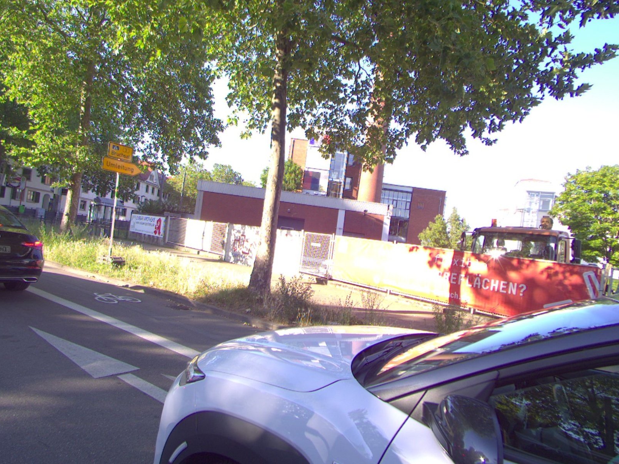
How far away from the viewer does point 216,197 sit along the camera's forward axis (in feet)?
97.0

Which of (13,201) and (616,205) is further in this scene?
(13,201)

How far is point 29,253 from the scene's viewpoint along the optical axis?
5.83 m

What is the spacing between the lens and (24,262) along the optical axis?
5772mm

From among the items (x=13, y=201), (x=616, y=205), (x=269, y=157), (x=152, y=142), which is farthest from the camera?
(x=13, y=201)

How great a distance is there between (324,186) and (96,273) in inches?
1819

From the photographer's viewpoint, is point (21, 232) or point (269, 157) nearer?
point (21, 232)

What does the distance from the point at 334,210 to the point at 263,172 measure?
28.1 metres

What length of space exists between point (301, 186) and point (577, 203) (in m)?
42.4

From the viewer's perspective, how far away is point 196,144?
66.0 feet

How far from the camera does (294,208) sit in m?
29.6

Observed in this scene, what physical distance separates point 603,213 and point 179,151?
96.3 ft

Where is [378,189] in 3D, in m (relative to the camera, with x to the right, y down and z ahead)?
(9.77, -5.85, 55.34)

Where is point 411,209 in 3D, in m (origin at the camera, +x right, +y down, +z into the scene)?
(16.58, -3.53, 63.37)

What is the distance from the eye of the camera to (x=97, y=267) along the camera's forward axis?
33.1 feet

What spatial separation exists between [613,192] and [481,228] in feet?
62.2

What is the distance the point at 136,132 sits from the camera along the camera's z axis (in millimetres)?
18048

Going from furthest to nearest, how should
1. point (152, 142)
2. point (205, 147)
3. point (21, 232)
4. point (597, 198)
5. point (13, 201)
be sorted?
point (13, 201)
point (597, 198)
point (152, 142)
point (205, 147)
point (21, 232)

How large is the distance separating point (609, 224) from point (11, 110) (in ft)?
147

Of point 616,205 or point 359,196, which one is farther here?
point 359,196

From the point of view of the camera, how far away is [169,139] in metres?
16.1

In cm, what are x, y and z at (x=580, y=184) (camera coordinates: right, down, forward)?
(1791, -301, 2626)

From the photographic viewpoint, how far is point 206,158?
18425mm
